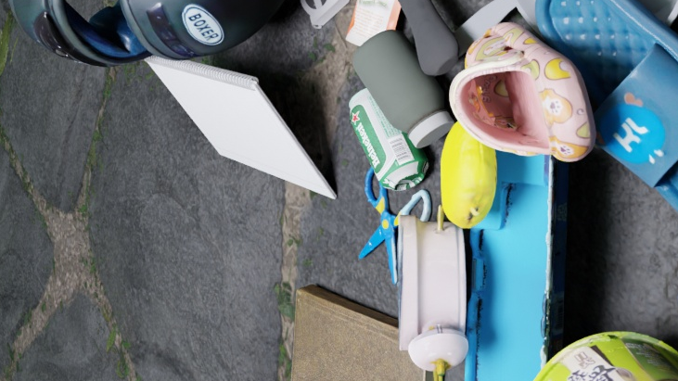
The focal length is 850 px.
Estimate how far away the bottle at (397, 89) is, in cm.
80.7
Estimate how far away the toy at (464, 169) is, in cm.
70.5
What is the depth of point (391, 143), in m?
0.814
